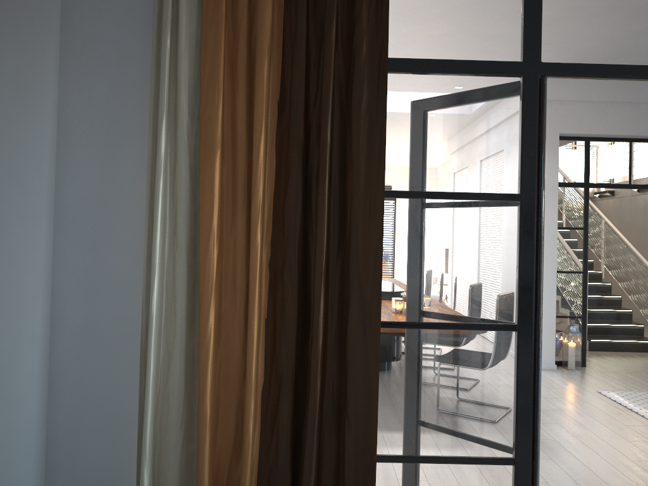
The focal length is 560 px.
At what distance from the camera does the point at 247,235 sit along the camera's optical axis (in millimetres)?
1900

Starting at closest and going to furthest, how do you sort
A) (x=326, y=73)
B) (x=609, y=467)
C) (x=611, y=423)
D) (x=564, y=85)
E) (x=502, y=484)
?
(x=326, y=73) < (x=502, y=484) < (x=609, y=467) < (x=611, y=423) < (x=564, y=85)

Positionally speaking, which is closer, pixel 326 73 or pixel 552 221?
pixel 326 73

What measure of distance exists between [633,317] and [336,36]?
1074 centimetres

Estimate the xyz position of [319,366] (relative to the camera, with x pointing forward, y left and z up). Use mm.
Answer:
(1816, 15, -448)

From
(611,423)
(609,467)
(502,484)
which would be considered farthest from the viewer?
(611,423)

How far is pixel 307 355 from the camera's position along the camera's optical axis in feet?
6.25

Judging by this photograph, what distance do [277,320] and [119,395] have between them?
0.63 metres

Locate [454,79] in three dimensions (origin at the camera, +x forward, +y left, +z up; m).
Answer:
(2.22, -0.52, 0.59)

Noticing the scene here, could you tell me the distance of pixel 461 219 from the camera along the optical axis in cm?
221

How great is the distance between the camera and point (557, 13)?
2.23 m

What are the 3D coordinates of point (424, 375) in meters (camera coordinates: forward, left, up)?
(2.20, -0.39, -0.58)

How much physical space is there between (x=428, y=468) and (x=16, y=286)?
162cm

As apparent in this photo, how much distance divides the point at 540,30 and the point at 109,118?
1678mm

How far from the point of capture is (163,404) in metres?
1.90

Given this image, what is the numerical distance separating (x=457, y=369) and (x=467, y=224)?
0.57m

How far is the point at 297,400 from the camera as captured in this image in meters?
1.88

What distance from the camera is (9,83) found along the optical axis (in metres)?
1.68

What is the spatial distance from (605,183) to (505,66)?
5.12m

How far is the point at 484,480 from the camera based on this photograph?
220cm

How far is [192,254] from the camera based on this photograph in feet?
6.32

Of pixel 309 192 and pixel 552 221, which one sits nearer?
pixel 309 192
